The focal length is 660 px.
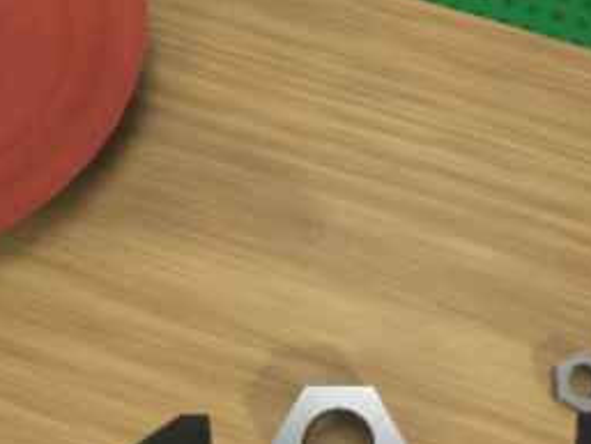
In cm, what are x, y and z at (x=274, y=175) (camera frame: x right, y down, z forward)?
(-0.8, -1.8, 27.0)

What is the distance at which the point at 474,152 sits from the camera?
0.872ft

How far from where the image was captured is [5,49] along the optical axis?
0.979 ft

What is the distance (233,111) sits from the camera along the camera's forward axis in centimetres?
28.3

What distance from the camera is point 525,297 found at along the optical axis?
0.241m

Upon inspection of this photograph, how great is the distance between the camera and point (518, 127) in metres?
0.268

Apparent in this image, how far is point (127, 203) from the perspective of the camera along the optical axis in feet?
0.891

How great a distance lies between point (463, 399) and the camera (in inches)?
9.03

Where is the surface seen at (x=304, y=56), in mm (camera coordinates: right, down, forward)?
(5, -69, 290)

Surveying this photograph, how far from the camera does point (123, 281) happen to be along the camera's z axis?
25.9 cm
